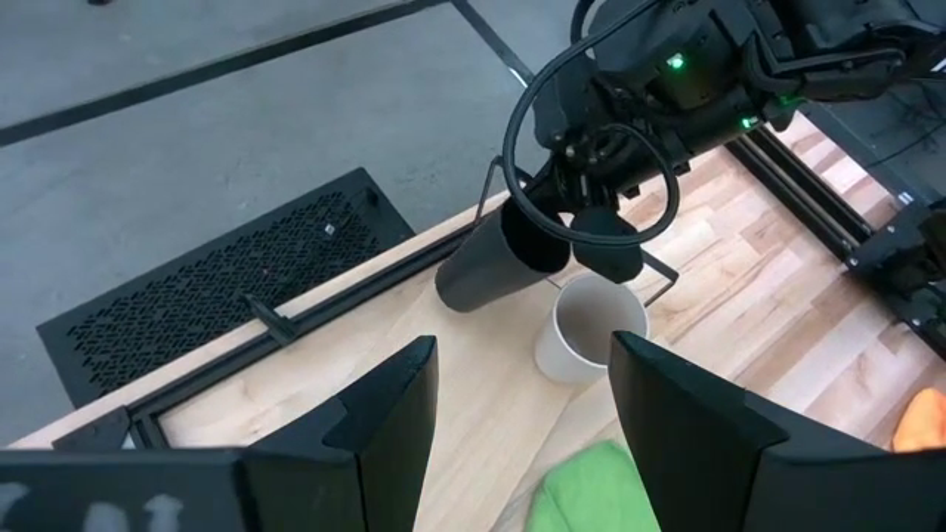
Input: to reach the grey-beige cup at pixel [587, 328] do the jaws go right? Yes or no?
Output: yes
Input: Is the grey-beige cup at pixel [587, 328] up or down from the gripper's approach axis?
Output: Move the gripper down.
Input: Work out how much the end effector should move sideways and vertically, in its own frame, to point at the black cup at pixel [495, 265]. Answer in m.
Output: Shift 0.004 metres right and 0.078 metres down.
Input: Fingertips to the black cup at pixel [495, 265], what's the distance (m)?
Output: 0.295 metres, roughly.
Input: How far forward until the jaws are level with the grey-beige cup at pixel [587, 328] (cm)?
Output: About 33.6 centimetres along the axis.
